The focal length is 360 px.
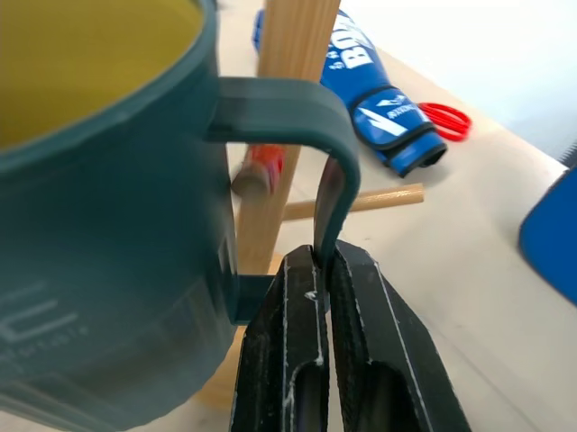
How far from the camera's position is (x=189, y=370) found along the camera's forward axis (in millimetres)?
101

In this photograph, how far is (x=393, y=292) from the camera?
0.230ft

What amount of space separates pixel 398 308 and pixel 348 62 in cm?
36.2

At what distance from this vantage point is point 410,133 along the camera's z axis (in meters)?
0.34

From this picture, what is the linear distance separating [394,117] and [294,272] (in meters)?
0.32

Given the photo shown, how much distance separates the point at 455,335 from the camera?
0.25 meters

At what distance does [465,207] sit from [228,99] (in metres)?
0.33

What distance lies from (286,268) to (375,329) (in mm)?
24

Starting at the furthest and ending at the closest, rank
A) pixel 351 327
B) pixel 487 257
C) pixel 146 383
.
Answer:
pixel 487 257 → pixel 146 383 → pixel 351 327

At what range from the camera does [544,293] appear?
0.946 feet

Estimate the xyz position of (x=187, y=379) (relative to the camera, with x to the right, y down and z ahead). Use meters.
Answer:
(-0.028, 0.048, 0.104)

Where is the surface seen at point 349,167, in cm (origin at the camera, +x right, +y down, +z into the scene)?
(1.3, -0.9, 6.9)

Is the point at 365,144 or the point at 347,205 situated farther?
the point at 365,144

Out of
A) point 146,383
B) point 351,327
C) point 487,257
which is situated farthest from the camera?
point 487,257

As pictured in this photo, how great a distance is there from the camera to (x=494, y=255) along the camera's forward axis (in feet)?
1.01

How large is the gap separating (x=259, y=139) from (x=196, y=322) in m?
0.05

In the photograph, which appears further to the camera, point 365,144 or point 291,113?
point 365,144

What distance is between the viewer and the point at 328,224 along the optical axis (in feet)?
0.26

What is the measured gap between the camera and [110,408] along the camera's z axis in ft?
0.30

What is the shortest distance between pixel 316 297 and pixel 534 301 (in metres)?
0.29

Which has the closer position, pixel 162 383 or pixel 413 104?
pixel 162 383

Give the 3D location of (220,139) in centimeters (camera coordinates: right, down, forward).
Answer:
(-1.2, -1.4, 6.6)

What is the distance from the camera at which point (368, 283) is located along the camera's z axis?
72mm
